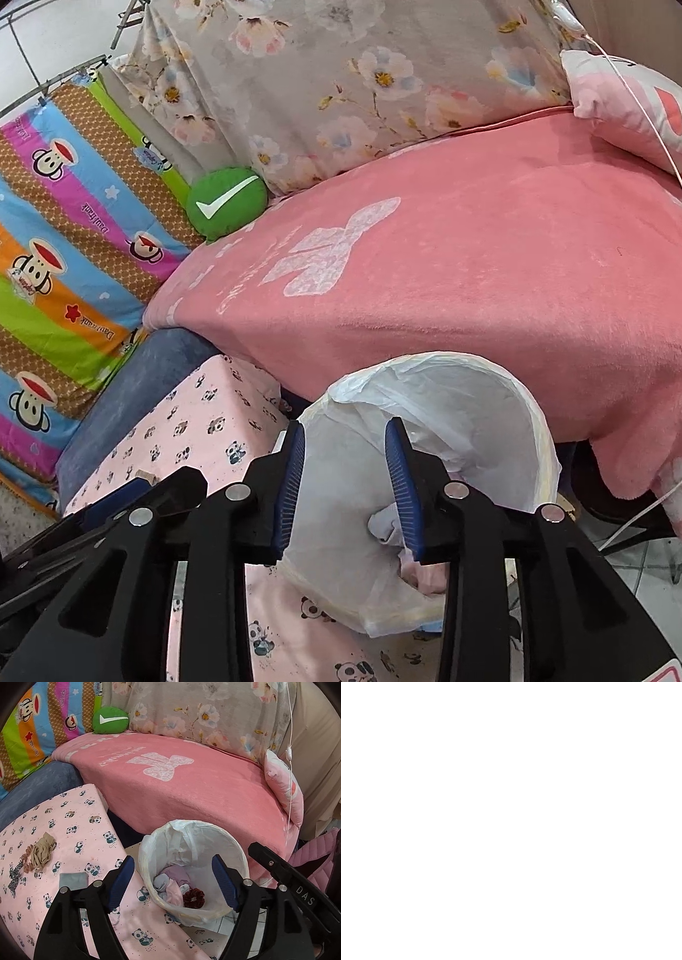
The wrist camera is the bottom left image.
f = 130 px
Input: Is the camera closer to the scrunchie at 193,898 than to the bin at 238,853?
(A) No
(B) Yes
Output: A
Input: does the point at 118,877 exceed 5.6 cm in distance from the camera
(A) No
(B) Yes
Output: B
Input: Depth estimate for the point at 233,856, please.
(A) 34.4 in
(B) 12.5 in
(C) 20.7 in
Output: B
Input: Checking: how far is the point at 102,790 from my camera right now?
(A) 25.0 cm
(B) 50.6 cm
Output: B
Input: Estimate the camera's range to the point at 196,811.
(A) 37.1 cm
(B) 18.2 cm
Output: A
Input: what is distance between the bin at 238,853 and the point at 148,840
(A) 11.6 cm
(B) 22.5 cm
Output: B
